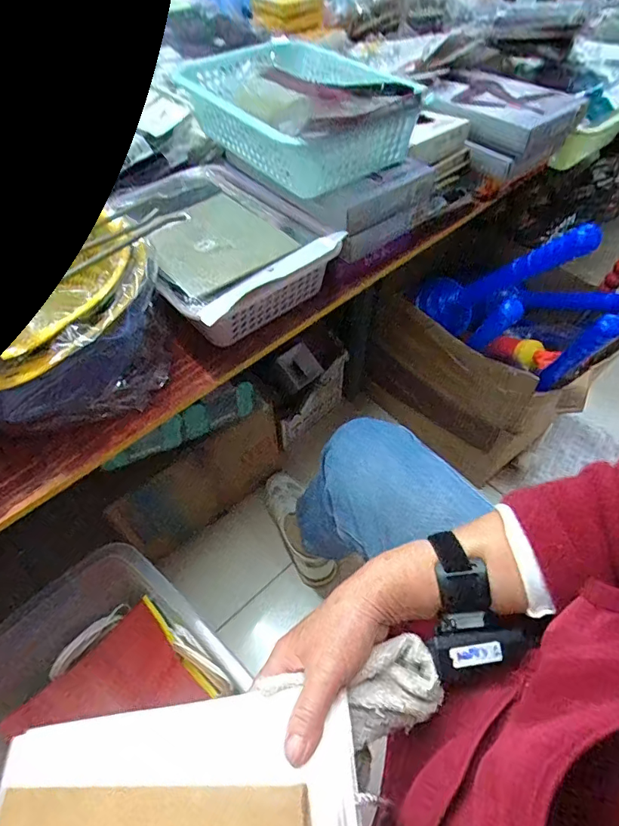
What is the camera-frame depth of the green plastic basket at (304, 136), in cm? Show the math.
Opposite edges: (175, 70), (404, 158)
Real size parallel to the image plane ~ 33.1 cm
Size in pixels = sqrt((404 - 175)**2 + (158 - 70)**2) = 245 px
Focal length ~ 460 px
Distance from the camera = focal length * real size / size in pixels = 460 * 33.1 / 245 = 62.1 cm
